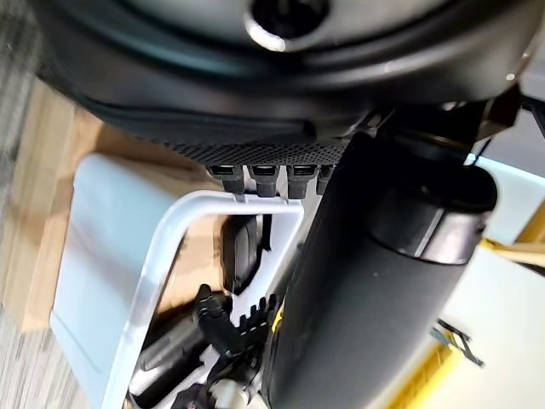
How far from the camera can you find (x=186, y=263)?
1.662 ft

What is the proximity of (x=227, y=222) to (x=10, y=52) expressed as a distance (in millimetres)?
477

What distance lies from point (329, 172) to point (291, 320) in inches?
3.39

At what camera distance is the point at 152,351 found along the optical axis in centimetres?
46.4

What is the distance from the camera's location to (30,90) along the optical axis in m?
0.476

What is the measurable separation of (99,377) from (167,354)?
12.4 cm

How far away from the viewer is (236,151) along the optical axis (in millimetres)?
88

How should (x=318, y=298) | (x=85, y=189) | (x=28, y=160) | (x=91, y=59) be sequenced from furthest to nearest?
(x=28, y=160), (x=85, y=189), (x=318, y=298), (x=91, y=59)

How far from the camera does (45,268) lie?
52.4 cm

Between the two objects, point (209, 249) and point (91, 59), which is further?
point (209, 249)

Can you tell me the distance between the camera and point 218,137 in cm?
6.6

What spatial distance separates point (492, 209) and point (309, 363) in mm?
62

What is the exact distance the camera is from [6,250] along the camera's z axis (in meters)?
0.571

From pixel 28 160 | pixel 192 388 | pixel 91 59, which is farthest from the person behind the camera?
pixel 28 160

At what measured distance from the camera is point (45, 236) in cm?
51.7

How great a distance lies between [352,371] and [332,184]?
0.174 feet

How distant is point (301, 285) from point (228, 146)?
0.049 metres

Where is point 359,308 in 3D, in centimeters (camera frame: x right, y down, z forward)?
(1.9, 2.3, 6.4)

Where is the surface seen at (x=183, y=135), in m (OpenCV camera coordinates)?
(-0.025, -0.020, 0.065)

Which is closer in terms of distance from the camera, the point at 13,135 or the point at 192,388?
the point at 192,388

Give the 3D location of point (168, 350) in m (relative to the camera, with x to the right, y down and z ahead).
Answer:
(-0.222, 0.260, 0.492)

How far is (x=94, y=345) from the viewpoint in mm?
403

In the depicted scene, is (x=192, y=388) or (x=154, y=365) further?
(x=154, y=365)
